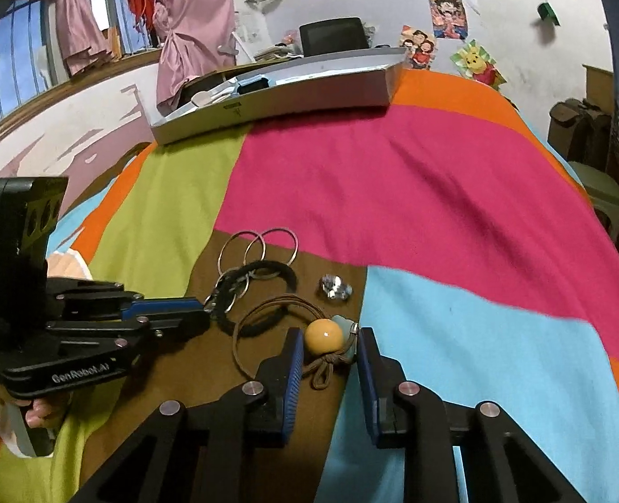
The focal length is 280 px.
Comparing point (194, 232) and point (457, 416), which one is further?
point (194, 232)

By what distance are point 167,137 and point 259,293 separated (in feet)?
0.980

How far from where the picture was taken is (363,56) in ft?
1.204

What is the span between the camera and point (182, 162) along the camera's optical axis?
1.000 ft

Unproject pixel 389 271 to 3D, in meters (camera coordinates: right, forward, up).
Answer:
(0.046, 0.152, -0.011)

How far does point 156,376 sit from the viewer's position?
0.467 ft

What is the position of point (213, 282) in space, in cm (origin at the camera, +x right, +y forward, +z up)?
(-7.1, 19.4, -2.2)

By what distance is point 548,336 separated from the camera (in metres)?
0.091

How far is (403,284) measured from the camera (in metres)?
0.144

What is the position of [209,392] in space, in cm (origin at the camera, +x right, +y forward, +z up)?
(-5.5, 12.7, -7.5)

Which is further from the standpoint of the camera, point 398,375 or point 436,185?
point 436,185

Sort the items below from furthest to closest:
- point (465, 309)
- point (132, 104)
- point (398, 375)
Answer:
point (132, 104) > point (465, 309) > point (398, 375)

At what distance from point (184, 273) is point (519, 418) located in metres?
0.240

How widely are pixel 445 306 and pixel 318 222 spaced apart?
105 millimetres

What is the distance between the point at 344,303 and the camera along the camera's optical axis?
0.489ft

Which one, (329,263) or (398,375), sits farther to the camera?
(329,263)

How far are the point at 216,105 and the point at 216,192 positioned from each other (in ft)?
0.344

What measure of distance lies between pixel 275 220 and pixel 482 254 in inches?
5.89

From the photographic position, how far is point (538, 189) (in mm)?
143

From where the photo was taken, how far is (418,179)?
17.8 cm

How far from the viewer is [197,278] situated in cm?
20.2

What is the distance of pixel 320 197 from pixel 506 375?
16.8 centimetres

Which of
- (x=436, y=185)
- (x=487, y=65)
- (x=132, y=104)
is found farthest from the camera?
(x=487, y=65)
